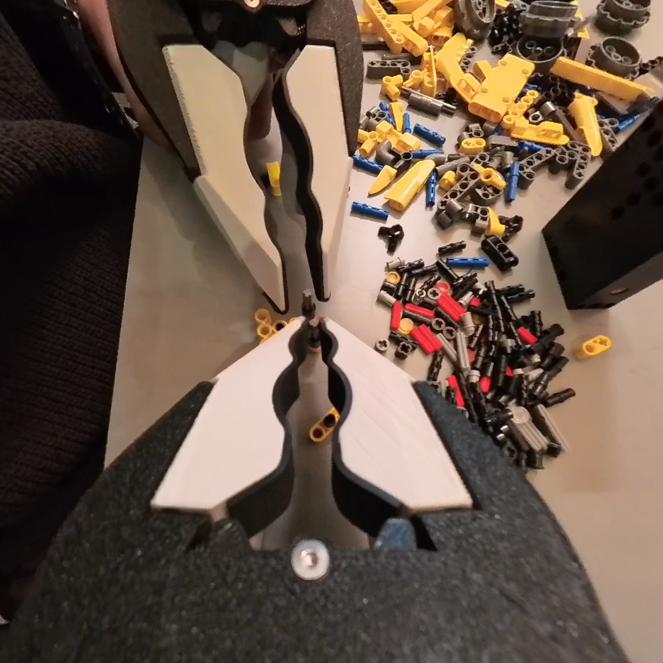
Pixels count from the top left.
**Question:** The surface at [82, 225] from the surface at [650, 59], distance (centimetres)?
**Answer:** 41.3 cm

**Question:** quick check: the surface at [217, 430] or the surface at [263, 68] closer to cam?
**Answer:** The surface at [217, 430]

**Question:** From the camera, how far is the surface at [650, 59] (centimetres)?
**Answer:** 26.8 cm

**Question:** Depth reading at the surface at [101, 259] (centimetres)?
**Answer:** 19.5 cm

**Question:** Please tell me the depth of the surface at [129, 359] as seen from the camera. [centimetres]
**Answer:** 17.1 cm

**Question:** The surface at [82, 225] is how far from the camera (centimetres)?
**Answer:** 19.0 cm

